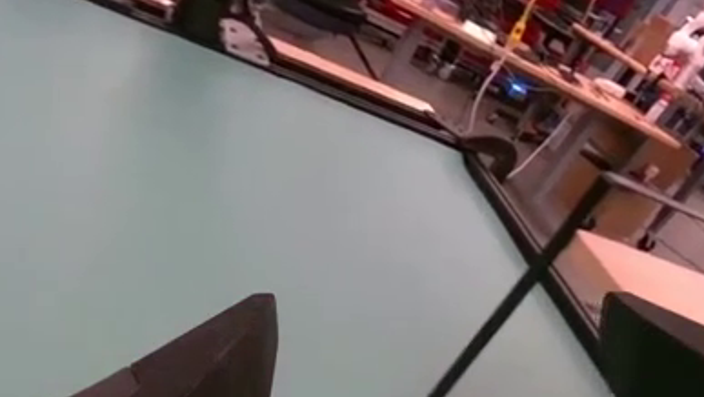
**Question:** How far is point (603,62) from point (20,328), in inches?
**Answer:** 155.2 in

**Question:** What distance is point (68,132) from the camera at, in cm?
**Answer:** Estimated at 41.6 cm.

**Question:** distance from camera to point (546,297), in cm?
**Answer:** Around 56.1 cm.

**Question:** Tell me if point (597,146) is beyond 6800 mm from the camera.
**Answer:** No.

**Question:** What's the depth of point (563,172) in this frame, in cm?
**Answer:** 354.2 cm.

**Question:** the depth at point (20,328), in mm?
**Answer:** Around 275 mm.

